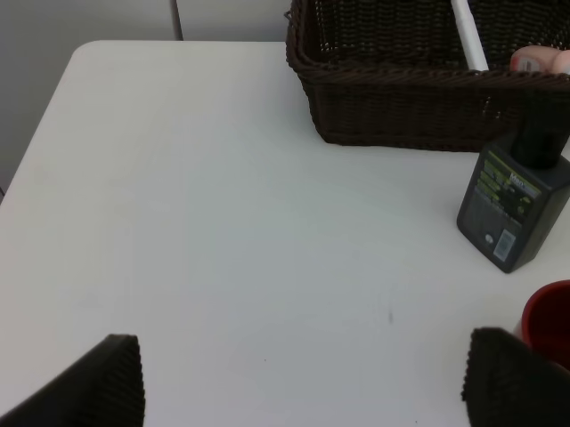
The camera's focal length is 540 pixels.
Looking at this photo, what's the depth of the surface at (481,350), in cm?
11.4 cm
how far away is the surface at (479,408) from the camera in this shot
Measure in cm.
11.7 cm
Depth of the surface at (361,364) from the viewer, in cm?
40.4 cm
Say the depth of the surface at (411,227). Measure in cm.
48.9 cm
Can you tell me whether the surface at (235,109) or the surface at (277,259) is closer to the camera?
the surface at (277,259)
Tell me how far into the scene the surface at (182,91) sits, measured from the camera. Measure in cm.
61.2 cm
